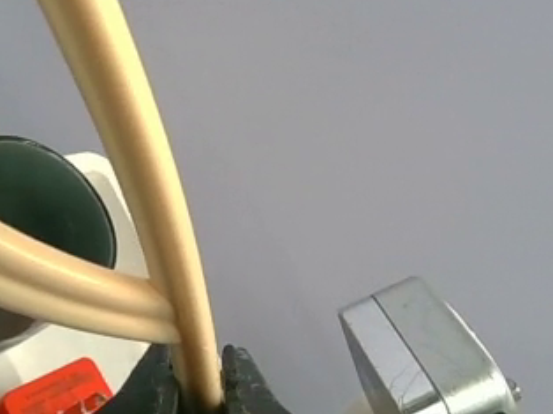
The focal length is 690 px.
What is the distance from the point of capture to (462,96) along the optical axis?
0.611m

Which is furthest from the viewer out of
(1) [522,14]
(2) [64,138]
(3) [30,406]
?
(2) [64,138]

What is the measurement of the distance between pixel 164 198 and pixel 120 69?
0.061 ft

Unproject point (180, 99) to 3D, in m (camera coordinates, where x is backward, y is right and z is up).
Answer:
(-0.732, -0.102, 0.112)

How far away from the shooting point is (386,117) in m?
0.642

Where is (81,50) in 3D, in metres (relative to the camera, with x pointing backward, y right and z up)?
(-0.077, -0.022, 0.018)

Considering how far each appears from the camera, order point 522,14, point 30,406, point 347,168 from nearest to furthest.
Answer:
1. point 30,406
2. point 522,14
3. point 347,168

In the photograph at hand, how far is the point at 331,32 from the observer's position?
655 millimetres

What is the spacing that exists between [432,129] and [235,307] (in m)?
0.274

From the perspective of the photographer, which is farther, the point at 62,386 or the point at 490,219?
the point at 490,219

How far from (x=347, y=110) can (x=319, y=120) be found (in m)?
0.029

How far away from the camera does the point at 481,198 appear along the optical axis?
0.613m

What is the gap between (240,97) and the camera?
2.301 ft

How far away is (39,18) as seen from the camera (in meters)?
0.800

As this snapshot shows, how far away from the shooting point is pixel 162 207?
91 mm

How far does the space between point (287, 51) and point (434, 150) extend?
16.9 cm

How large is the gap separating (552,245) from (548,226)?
17 millimetres

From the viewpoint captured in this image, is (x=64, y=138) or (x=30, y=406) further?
(x=64, y=138)

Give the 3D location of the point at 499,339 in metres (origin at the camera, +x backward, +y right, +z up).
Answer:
(-0.617, 0.196, -0.118)

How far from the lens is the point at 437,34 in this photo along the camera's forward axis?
2.017 ft

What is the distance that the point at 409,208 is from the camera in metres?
0.642

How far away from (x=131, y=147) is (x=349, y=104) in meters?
0.583
